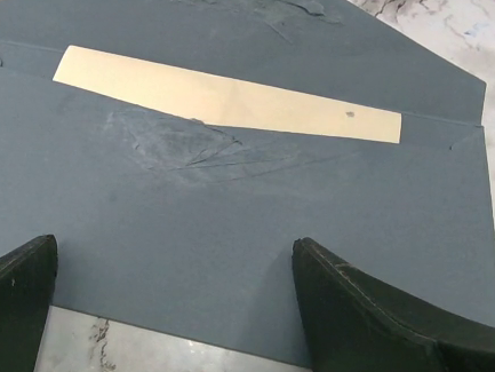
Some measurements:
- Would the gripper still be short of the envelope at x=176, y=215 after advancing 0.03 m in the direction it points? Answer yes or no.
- no
